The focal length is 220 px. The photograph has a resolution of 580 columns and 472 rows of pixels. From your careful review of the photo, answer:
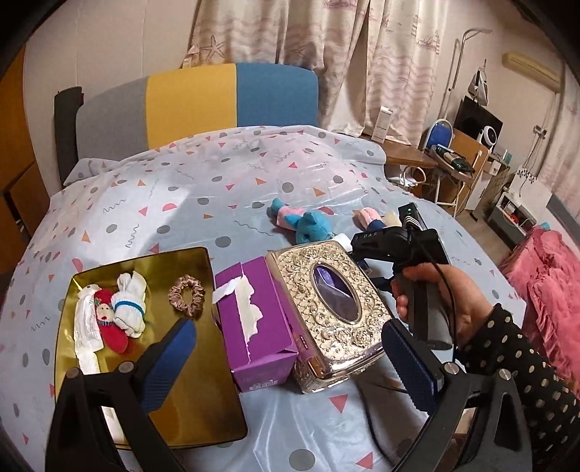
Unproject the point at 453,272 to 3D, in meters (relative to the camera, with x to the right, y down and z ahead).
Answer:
(0.184, 0.021, 0.197)

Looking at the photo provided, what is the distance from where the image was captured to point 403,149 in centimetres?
103.9

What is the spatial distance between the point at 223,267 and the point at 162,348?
30.6cm

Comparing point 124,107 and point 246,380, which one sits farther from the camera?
point 124,107

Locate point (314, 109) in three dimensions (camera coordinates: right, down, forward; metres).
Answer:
(0.119, -0.658, 0.863)

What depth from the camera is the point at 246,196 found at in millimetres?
544

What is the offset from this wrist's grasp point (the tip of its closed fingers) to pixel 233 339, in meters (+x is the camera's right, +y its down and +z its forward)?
(-0.045, 0.036, 0.040)

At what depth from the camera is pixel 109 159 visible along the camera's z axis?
645 mm

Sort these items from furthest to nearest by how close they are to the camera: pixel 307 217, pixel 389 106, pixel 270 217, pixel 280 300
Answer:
pixel 389 106, pixel 270 217, pixel 307 217, pixel 280 300

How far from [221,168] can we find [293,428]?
67.8 cm

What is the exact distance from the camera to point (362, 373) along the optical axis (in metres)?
0.27

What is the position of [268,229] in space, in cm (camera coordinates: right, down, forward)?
(-4.0, -5.0, 45.8)

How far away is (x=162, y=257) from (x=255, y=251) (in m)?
0.17

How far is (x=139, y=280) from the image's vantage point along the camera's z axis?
29.2 cm

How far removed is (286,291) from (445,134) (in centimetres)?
212.2

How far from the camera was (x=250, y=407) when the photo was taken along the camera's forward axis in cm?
22.4

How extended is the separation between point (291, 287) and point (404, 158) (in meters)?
1.01

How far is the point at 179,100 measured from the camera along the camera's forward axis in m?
0.65

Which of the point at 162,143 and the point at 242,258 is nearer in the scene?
the point at 242,258

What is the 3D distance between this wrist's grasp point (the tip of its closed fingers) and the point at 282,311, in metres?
0.05

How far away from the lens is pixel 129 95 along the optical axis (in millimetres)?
549

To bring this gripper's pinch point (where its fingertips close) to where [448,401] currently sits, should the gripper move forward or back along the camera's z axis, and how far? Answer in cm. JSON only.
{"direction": "back", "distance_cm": 8.4}

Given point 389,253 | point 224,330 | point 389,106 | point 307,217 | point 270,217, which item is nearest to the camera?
point 224,330

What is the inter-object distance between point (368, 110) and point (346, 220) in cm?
94.7

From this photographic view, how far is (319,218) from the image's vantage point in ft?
1.30

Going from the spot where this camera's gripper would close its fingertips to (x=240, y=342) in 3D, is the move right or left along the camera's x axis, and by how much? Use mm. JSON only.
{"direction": "left", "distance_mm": 38}

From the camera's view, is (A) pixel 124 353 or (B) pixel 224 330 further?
(A) pixel 124 353
